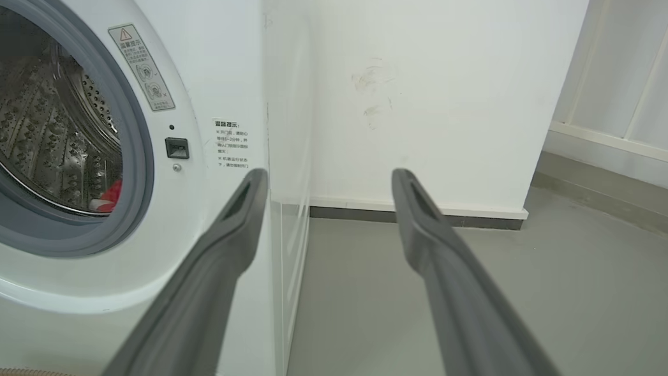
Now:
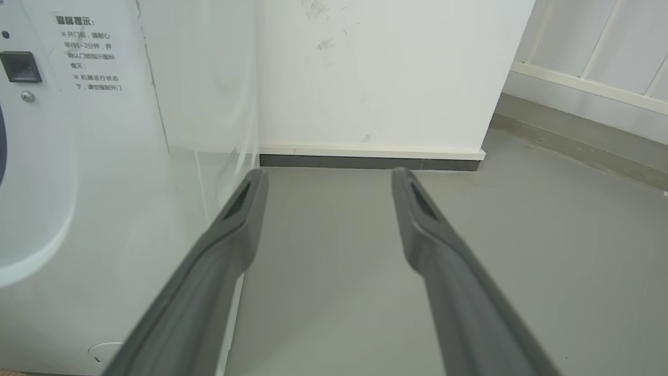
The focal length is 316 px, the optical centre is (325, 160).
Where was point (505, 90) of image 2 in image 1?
[546, 149]
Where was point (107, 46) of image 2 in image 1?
[244, 140]
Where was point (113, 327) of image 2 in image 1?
hidden
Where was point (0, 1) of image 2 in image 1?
[173, 107]
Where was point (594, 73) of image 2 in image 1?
[639, 134]
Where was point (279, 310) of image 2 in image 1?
[327, 355]
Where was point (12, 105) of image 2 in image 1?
[164, 172]
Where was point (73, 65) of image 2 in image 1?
[219, 151]
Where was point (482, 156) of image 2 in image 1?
[525, 215]
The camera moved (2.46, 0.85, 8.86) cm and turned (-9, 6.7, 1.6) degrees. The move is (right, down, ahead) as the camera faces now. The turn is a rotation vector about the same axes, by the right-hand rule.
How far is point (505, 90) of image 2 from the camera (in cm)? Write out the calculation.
Match in image 1: (546, 149)
Lens distortion: small
With the camera's turn undone = (546, 149) rotated by (9, -6.7, -1.6) degrees = (497, 96)
Shift in x = 497 − 505 = -8 px, too small to triangulate
Depth by eye ≈ 141.7 cm
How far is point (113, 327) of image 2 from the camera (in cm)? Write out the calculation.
Match in image 1: hidden, so can't triangulate
Depth by eye ≈ 37.1 cm
